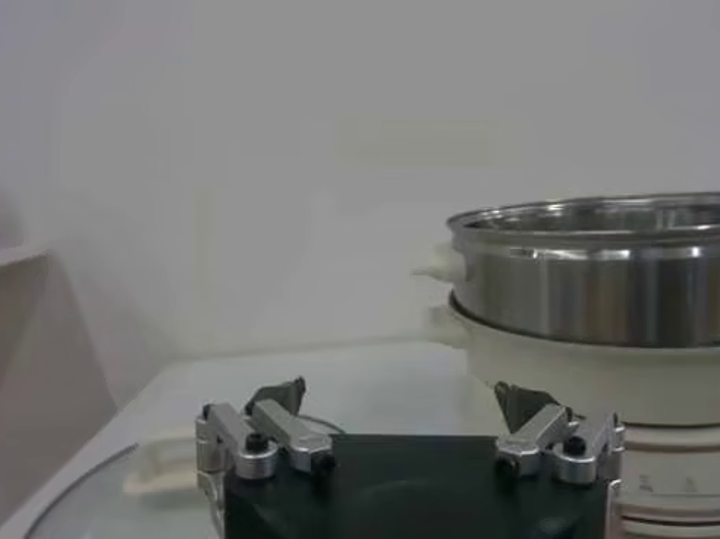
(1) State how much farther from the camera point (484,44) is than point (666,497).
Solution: approx. 37.5 cm
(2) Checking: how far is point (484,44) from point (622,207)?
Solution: approx. 33.0 cm
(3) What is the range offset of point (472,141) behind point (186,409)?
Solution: approx. 9.5 cm
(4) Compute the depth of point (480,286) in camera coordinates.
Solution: approx. 38.2 cm
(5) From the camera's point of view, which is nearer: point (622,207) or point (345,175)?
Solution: point (622,207)
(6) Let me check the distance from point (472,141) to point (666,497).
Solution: approx. 53.4 cm
